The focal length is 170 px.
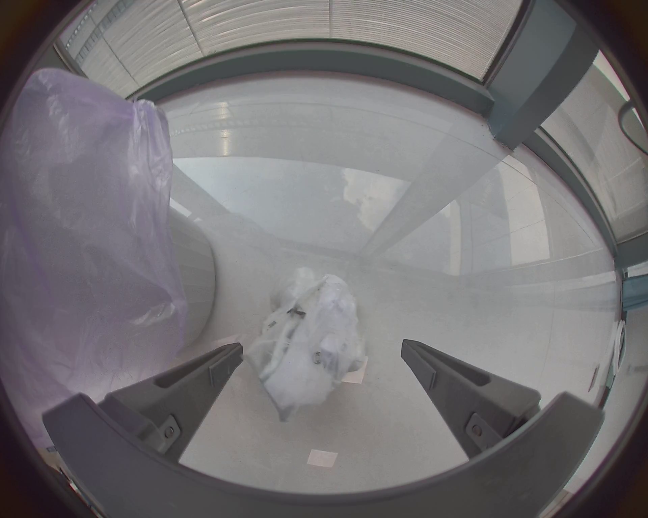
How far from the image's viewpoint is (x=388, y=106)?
22.0 cm

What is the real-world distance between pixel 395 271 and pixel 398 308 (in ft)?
0.126

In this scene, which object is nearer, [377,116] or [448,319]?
[448,319]

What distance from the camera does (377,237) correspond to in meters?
0.182

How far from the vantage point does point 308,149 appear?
0.675 ft

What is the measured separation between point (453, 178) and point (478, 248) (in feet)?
0.326

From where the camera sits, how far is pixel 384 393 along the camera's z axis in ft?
0.498

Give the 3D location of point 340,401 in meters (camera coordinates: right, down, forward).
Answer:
(0.018, 0.150, 0.153)

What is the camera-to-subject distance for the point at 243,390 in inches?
6.19

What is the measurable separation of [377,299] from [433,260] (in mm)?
78

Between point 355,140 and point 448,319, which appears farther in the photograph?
point 355,140

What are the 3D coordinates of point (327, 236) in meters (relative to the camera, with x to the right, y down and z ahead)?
(0.004, -0.024, 0.184)

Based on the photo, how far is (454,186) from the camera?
0.190 m

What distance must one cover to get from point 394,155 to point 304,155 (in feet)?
0.386

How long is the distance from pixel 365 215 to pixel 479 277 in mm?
162

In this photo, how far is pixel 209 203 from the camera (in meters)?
0.198

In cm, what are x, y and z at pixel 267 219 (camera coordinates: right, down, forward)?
(-6.2, -4.4, 19.0)

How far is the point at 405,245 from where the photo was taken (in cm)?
17.9

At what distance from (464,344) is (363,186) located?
0.727 ft

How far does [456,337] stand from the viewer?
0.159 metres
